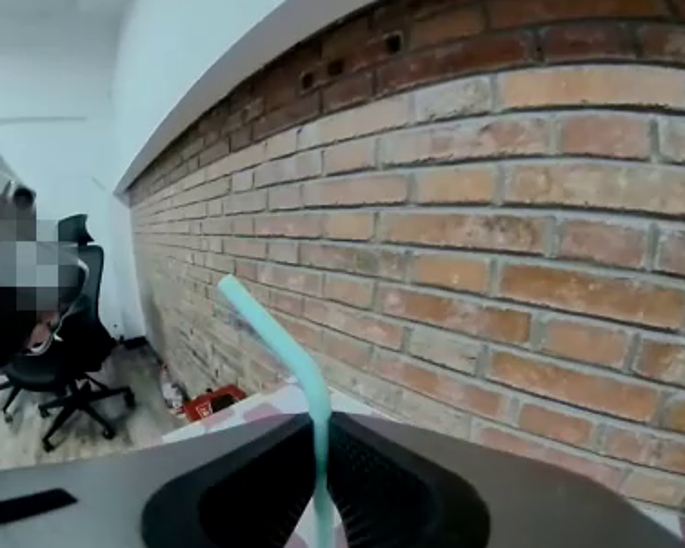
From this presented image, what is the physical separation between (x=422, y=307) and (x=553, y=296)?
179 millimetres

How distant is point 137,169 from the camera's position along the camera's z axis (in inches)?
48.99

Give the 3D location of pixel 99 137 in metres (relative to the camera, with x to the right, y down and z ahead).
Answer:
(-2.071, -1.209, 1.717)

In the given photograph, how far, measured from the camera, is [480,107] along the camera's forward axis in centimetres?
30.6

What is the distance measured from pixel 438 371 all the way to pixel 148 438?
1573 mm

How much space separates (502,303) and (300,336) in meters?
0.424

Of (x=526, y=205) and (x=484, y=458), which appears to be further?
(x=526, y=205)

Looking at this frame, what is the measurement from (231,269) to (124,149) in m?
1.225

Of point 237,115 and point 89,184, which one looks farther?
point 89,184

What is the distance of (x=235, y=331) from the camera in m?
0.832

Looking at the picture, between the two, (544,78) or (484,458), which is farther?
(544,78)

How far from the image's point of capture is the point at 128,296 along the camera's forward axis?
81.40 inches

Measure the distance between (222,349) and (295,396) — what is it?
539mm

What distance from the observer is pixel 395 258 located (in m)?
0.426

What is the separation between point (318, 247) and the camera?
53.1 cm

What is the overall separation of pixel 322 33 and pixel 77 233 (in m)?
1.673

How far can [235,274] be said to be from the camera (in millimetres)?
775

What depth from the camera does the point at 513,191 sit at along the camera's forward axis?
303mm

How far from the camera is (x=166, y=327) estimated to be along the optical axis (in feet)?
5.014

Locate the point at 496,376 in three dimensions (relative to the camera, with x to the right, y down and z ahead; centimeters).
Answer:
(21.5, 14.0, 34.3)

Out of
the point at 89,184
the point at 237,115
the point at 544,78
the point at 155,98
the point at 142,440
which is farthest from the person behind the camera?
the point at 89,184

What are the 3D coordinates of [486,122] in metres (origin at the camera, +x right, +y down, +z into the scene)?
(0.184, -0.192, 0.307)

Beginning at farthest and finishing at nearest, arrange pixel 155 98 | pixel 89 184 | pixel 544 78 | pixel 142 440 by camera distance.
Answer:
pixel 89 184
pixel 142 440
pixel 155 98
pixel 544 78
